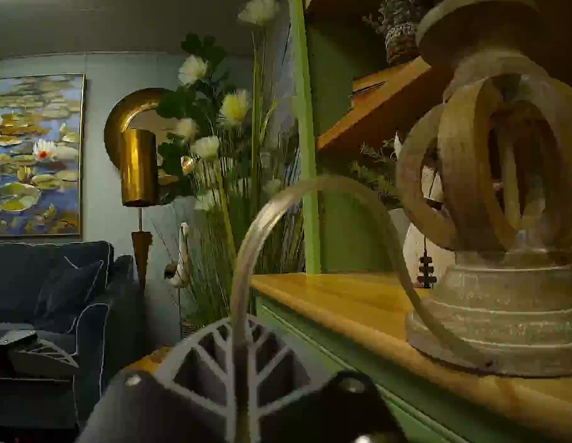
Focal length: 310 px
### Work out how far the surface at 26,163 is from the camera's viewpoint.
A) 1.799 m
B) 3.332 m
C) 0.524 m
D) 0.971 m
A

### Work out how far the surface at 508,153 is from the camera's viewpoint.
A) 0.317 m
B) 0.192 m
B

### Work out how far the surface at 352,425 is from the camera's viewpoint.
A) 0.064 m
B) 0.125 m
A

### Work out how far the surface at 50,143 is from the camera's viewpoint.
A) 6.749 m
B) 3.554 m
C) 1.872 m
C

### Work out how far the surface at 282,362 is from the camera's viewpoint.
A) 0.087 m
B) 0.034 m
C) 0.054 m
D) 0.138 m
A

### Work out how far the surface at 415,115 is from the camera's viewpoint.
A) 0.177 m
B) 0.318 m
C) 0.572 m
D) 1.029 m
C

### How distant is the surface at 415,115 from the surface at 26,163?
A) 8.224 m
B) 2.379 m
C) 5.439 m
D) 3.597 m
B

